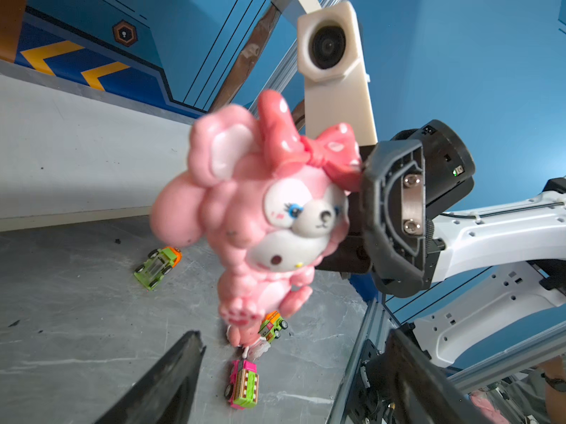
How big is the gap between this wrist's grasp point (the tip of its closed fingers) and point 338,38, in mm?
145

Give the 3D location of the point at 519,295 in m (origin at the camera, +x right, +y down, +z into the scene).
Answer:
(0.314, 0.104, 0.304)

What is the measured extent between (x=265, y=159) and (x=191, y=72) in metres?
0.710

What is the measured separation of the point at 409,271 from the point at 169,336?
0.293 metres

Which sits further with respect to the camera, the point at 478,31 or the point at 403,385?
the point at 478,31

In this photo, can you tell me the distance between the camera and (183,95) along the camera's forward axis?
67.6 centimetres

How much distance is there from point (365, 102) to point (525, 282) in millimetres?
347

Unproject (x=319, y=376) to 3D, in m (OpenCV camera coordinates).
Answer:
(0.064, 0.260, 0.405)

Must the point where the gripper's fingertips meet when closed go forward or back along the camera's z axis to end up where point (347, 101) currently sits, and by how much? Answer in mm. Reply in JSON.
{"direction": "forward", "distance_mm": 46}

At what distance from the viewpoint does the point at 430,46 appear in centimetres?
63.5

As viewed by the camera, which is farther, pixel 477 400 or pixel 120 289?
pixel 477 400

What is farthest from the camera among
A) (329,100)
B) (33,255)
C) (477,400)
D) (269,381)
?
(477,400)

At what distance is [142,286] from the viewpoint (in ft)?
1.011

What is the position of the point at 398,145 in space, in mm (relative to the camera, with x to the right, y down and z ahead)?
(54, -29, 108)

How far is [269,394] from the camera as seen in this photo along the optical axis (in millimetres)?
329

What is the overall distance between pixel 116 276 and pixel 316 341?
13.57 inches

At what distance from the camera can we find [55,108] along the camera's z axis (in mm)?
307

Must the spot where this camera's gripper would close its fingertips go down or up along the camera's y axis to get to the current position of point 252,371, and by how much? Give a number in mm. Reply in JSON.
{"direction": "down", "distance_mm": 134}

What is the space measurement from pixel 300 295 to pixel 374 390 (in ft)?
1.547

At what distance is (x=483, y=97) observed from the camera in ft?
1.955

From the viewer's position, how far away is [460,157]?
0.177 metres

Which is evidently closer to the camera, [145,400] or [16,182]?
[145,400]

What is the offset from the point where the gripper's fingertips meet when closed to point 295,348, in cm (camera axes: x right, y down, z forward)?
(1.8, 16.8, 31.3)

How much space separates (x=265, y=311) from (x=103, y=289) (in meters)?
0.279

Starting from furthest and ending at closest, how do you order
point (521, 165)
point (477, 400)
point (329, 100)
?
point (477, 400)
point (521, 165)
point (329, 100)

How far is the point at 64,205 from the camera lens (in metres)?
0.241

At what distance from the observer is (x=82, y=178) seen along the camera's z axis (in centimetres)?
27.2
